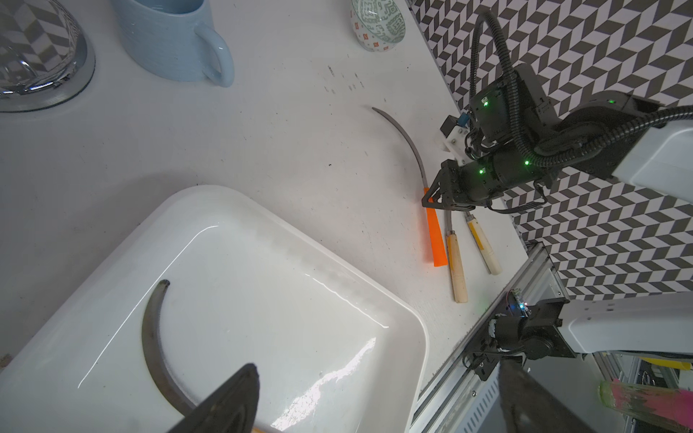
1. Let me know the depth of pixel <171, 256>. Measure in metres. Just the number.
0.279
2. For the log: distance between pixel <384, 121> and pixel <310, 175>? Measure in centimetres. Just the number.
20.9
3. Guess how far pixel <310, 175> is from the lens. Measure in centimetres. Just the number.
38.9
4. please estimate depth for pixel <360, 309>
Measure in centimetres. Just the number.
38.2
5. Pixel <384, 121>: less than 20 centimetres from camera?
No
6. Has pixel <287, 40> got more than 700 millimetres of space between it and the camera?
No
